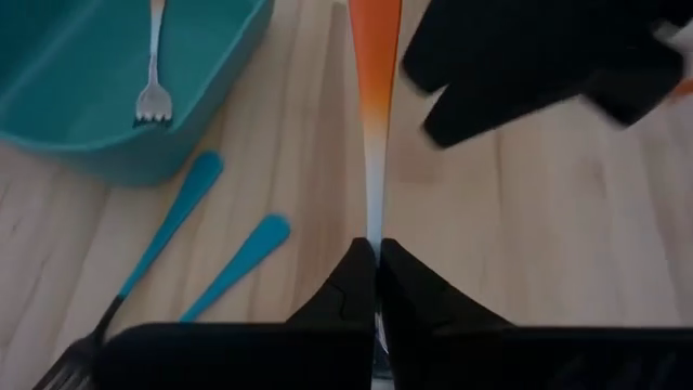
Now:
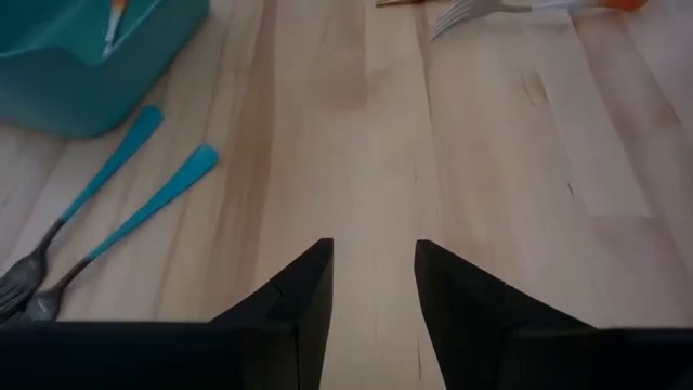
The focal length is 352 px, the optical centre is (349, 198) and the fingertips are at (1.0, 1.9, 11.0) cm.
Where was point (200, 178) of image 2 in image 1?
[270, 253]
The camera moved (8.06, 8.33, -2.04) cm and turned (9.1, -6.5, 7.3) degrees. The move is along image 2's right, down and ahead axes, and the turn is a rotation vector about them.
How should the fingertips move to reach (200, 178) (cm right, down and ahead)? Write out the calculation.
Same point in image 1: (270, 253)
Lens distortion: small
Without the rotation = (270, 253) rotated by (-9.1, 6.5, -7.3) degrees = (320, 318)
Shift in y = 318 - 178 = 140 px
Pixels from centre = 318 - 198 = 120 px
Depth = (focal length * move down - pixels from centre * move ahead) / shift = (352 * 8.33 - 120 * (-2.04)) / 140 = (2932.16 - (-244.8)) / 140 = 3176.96 / 140 = 22.7 cm
Right of the camera = (x - centre x) * depth / focal length = (200 - 349) * 22.7 / 352 = -9.6 cm
Down from the camera = (y - centre y) * depth / focal length = (178 - 198) * 22.7 / 352 = -1.3 cm
From the fingertips = (right, down, depth) - fingertips = (-9.6, -1.3, 22.7) - (1.0, 1.9, 11.0) = (-10.6, -3.2, 11.7) cm
Between the fingers? no
